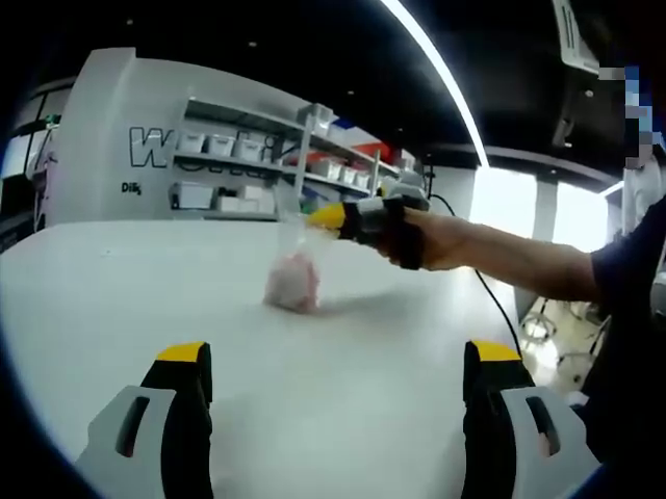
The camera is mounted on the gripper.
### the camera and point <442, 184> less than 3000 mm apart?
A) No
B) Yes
A)

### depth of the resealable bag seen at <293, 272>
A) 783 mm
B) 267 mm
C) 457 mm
B)

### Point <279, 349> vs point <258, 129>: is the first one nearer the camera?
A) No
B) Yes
B)

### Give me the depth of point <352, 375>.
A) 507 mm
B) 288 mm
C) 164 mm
C)

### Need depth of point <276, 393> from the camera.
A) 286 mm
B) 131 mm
B)

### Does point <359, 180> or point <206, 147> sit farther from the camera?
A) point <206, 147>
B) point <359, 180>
B)

